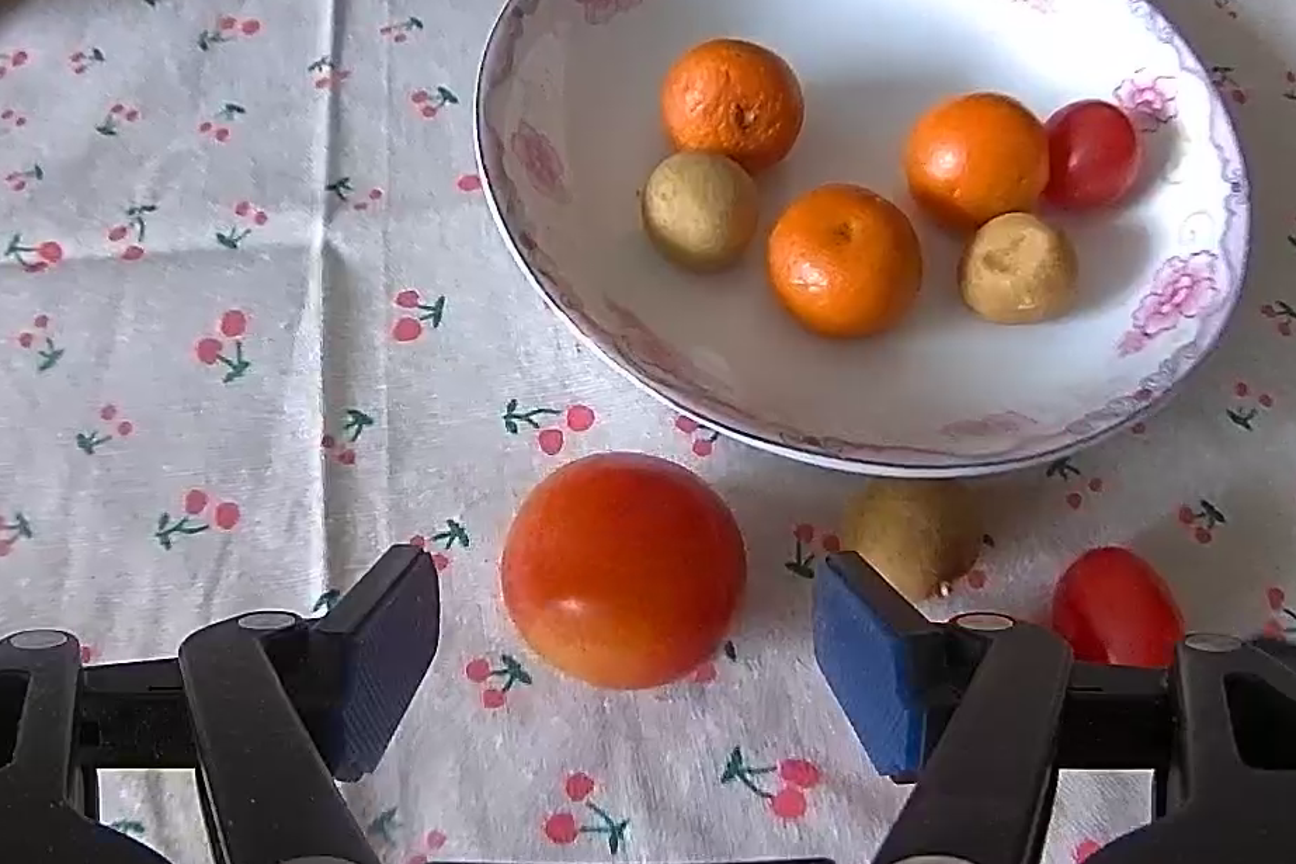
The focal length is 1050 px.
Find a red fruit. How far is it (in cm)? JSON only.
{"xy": [1114, 609], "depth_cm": 18.2}
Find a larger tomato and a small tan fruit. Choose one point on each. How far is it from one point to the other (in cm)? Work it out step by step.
Larger tomato: pixel (622, 558), depth ≈ 17.3 cm
Small tan fruit: pixel (701, 203), depth ≈ 22.2 cm
Offset across the image ≈ 6.7 cm
Depth offset = 22.2 − 17.3 = 4.9 cm
Straight-line distance = √(offset across the image² + depth offset²) = √(6.7² + 4.9²) = 8.3 cm
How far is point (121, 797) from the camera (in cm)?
17.6
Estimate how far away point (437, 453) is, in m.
0.221
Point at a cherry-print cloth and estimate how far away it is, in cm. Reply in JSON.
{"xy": [124, 323], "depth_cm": 23.3}
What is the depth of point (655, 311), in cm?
22.4
